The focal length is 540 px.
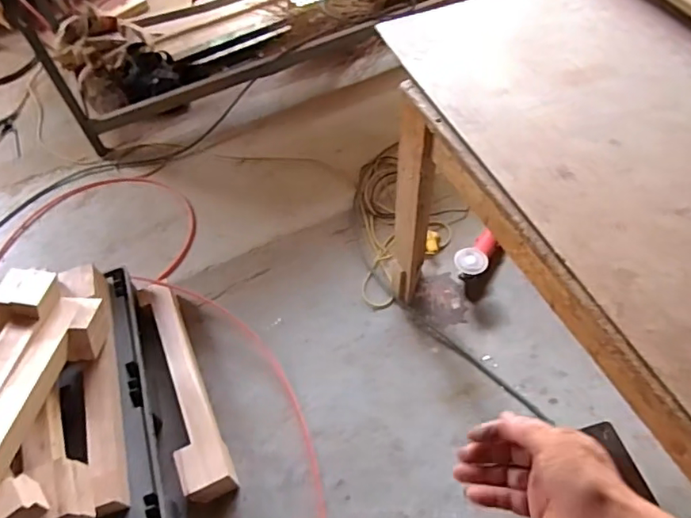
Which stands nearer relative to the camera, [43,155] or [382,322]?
[382,322]

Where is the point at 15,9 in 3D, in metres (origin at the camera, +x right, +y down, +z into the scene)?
(-0.976, -0.737, 1.565)

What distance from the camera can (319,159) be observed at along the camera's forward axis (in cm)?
189.4

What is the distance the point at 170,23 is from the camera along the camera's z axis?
7.991ft

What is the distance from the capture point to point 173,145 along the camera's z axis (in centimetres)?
205.7

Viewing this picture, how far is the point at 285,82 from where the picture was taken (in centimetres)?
214.1

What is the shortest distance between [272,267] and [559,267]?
3.332ft

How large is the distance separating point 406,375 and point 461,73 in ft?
2.62

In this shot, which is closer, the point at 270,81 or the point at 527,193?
the point at 527,193

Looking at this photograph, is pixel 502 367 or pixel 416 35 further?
pixel 502 367

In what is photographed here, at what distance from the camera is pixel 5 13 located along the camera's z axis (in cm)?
155.1

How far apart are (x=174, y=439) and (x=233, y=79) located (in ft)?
4.54

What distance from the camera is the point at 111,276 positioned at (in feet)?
5.16

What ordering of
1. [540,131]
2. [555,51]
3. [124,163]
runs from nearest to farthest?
1. [540,131]
2. [555,51]
3. [124,163]

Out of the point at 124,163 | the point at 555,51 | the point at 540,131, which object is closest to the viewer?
the point at 540,131

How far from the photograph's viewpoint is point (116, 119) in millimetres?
2064

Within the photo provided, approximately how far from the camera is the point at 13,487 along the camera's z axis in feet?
3.34

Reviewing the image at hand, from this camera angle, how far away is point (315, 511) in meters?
1.31

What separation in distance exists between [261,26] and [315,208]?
887 millimetres

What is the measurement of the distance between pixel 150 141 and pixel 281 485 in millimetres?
1386

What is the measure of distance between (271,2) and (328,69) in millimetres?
366

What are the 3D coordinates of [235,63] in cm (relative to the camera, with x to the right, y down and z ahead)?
(-44.2, -78.3, 215.9)

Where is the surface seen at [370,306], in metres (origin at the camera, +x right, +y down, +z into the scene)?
(0.073, 0.142, 1.597)
